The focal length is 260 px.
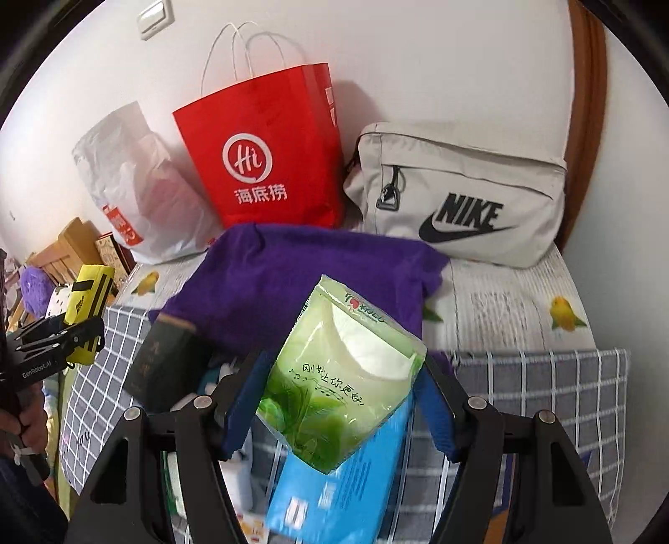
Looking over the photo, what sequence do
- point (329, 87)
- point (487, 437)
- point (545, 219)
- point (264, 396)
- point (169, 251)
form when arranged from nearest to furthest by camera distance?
point (487, 437) → point (264, 396) → point (545, 219) → point (329, 87) → point (169, 251)

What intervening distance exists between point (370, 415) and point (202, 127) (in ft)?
1.36

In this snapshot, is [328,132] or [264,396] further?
[328,132]

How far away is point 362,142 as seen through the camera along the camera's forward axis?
0.33m

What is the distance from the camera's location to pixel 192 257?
17.79 inches

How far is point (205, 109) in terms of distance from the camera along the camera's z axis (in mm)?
270

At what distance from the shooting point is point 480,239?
313 millimetres

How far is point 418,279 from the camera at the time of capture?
0.29 meters

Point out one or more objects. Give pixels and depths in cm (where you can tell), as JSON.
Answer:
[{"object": "dark box", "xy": [163, 360], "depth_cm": 23.6}, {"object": "blue tissue pack", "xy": [343, 489], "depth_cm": 14.6}, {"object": "beige Nike bag", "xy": [460, 196], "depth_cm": 29.5}, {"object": "green tissue pack", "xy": [338, 376], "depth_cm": 9.1}, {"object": "yellow pouch", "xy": [90, 309]}]

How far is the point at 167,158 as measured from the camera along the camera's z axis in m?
0.40

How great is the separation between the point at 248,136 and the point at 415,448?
428 mm

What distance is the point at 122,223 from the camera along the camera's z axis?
0.33 metres

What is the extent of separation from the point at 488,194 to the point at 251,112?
334 millimetres

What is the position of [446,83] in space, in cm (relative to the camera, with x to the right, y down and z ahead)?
(17.9, -33.7, 30.3)

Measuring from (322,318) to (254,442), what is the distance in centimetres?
22.2

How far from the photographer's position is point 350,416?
0.09 m

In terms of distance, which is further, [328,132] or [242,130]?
[328,132]

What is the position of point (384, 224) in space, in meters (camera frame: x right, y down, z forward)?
(0.063, -0.085, 0.355)
